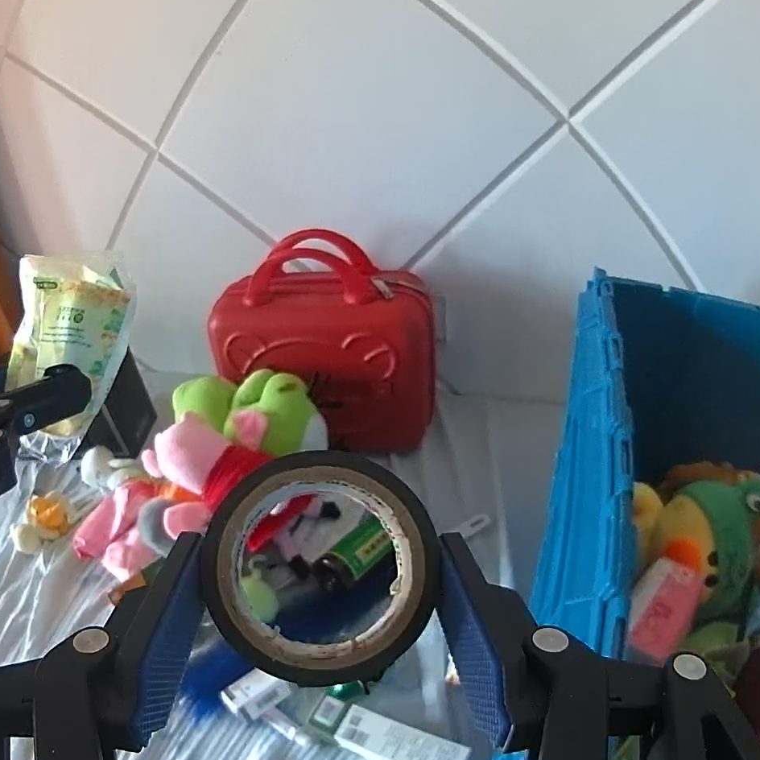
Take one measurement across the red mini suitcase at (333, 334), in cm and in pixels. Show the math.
Real size ≈ 28.4 cm
Endpoints: (245, 278), (434, 399)
Apparent size = √((434 - 245)² + (399 - 278)²) = 224 px
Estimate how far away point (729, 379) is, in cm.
41.0
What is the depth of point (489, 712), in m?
0.069
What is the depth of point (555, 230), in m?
0.565
